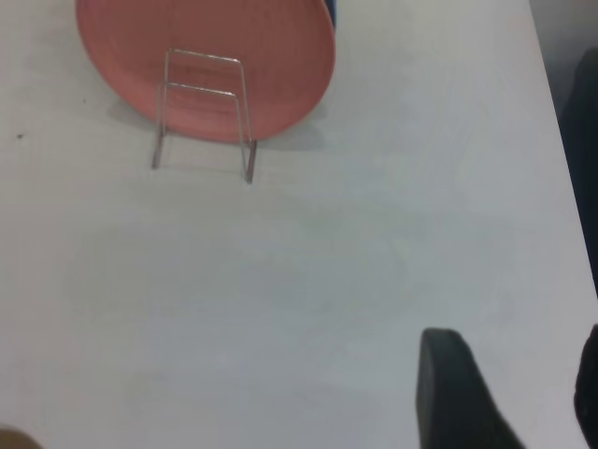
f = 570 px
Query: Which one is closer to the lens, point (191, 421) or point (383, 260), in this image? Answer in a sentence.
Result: Between point (191, 421) and point (383, 260), the one that comes first in depth is point (191, 421).
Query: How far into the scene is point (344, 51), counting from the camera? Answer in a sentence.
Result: The distance from the camera to point (344, 51) comes out to 613 mm.
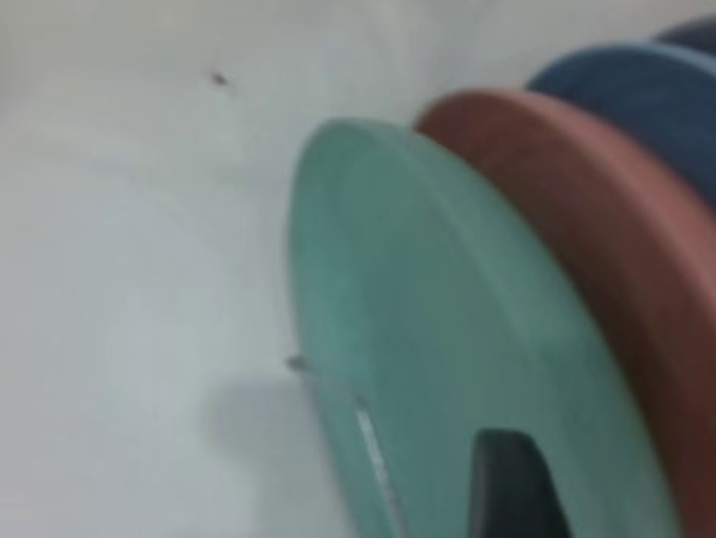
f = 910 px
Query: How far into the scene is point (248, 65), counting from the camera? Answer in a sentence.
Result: The distance from the camera to point (248, 65) comes out to 362 mm.
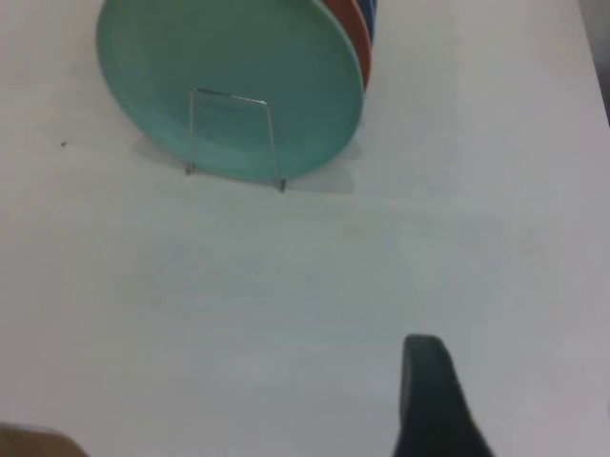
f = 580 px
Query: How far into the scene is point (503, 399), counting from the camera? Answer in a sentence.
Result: The distance from the camera to point (503, 399) comes out to 432 mm.
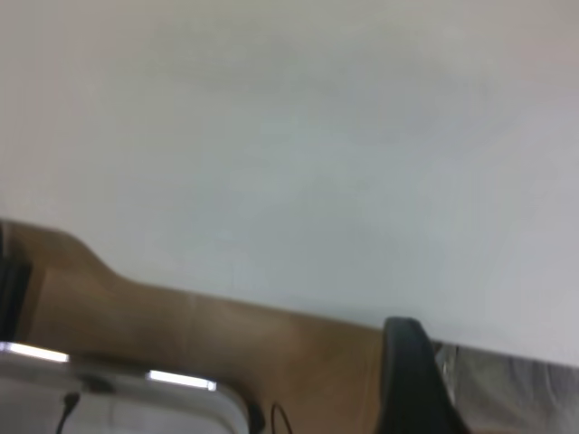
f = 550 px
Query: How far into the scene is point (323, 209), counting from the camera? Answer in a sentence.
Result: The distance from the camera to point (323, 209) comes out to 388 mm.
